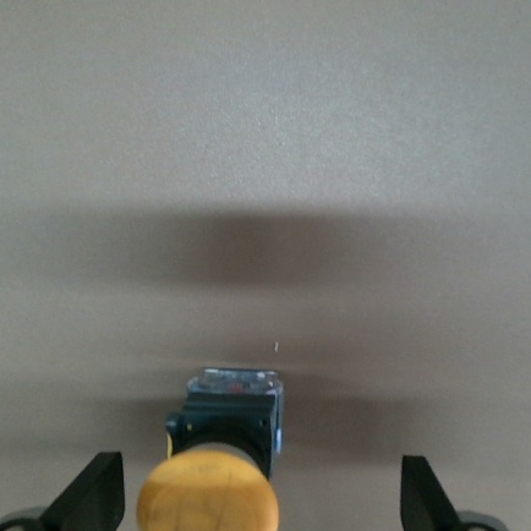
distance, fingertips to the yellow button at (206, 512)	4.4 centimeters
